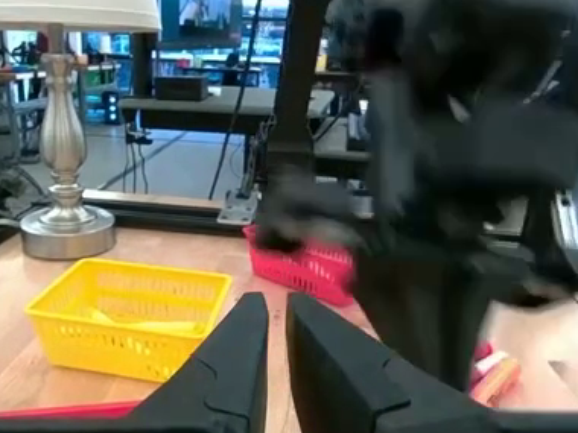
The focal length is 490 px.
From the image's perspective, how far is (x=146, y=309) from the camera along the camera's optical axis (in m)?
0.473

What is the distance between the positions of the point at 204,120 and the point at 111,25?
0.569 metres

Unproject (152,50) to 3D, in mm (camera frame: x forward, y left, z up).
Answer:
(1067, 304, 369)

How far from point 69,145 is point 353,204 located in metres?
0.472

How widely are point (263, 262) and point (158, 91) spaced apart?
0.675m

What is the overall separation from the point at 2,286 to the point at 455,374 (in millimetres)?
483

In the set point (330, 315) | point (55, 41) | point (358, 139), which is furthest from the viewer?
point (358, 139)

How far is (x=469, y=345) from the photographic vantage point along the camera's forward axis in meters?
0.236

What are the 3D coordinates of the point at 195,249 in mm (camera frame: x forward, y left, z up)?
(660, 129, -46)

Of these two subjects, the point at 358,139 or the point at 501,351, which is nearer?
the point at 501,351

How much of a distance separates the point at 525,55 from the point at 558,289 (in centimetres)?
12.1

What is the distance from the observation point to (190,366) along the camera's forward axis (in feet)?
0.228

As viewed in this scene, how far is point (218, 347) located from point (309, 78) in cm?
57.2

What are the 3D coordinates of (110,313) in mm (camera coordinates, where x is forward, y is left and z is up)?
(467, 177, -96)

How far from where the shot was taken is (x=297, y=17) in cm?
55.9

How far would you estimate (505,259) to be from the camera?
0.258m

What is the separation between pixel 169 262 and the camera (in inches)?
24.18

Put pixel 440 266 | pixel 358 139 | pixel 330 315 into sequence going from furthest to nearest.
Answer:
pixel 358 139 → pixel 440 266 → pixel 330 315

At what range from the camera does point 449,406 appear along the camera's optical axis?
6.1cm

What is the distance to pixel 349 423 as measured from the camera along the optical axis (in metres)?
0.068

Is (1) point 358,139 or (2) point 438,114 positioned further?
(1) point 358,139

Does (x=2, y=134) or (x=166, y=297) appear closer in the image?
(x=166, y=297)

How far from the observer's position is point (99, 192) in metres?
0.823
